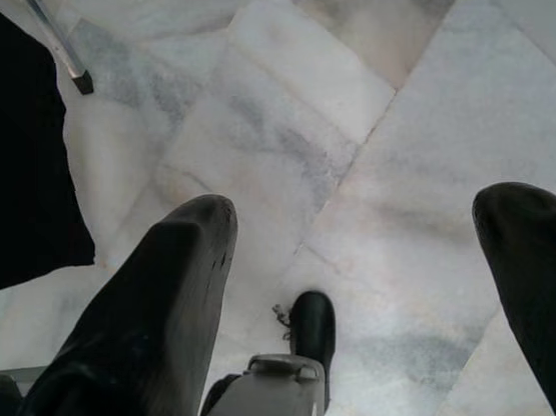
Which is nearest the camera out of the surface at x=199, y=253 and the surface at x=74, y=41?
the surface at x=199, y=253
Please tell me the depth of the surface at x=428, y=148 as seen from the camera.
roughly 25.0 inches
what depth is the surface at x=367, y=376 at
roughly 24.8 inches
